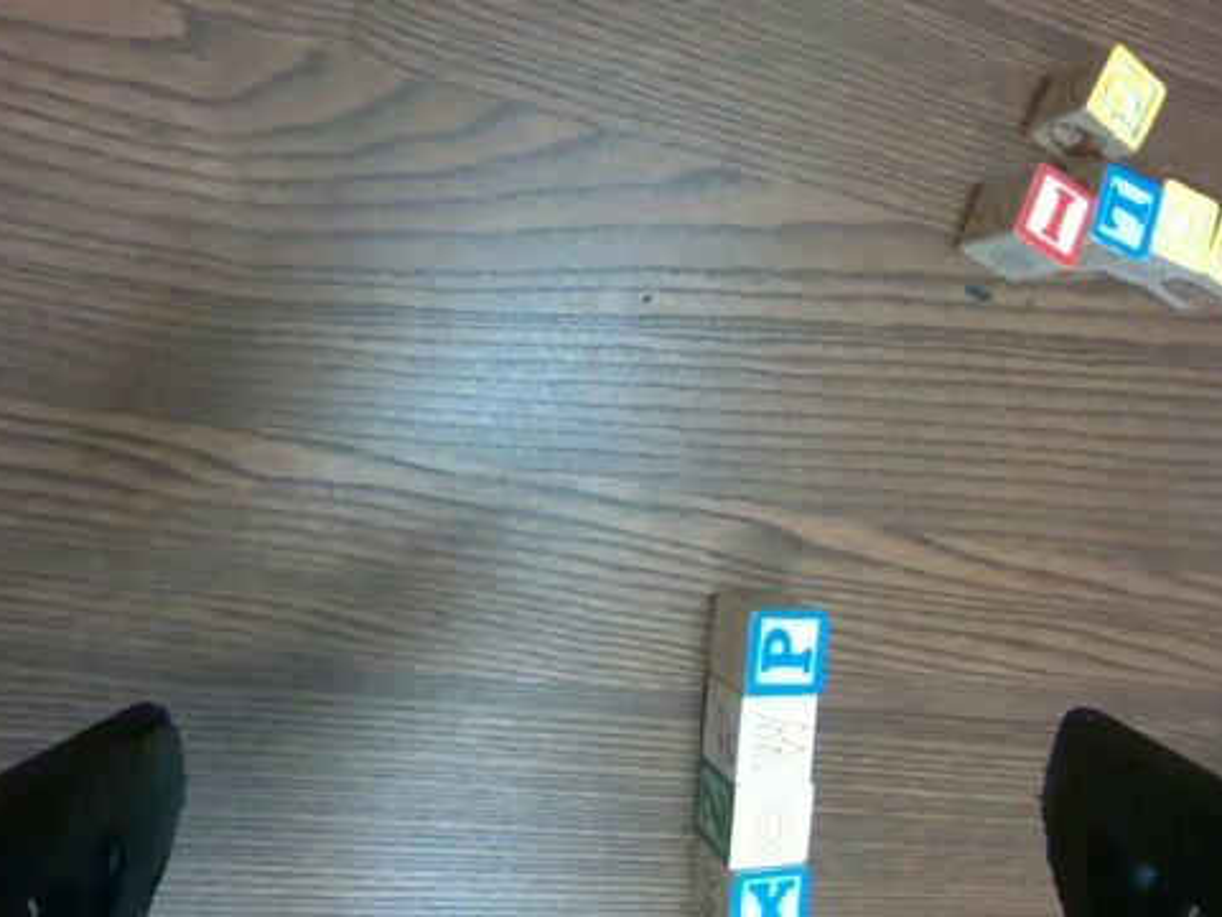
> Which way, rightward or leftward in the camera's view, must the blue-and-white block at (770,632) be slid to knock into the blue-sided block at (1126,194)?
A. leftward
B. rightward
B
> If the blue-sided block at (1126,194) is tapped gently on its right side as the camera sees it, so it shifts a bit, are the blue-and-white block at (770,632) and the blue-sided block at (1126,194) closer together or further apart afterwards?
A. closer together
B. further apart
A
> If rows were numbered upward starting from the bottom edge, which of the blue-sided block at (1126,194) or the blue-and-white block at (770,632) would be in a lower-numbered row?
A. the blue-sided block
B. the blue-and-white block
B
